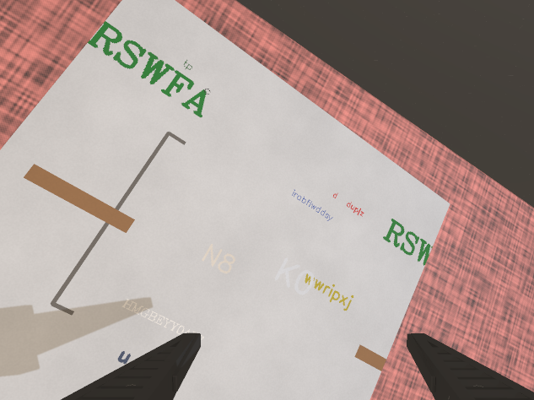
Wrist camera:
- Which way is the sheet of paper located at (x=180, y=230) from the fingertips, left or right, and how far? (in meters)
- 0.06 m to the left to line up with the sheet of paper located at (x=180, y=230).
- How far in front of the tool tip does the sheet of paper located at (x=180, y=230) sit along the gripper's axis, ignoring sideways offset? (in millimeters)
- 71 mm ahead.
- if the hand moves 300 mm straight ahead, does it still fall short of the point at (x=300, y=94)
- no
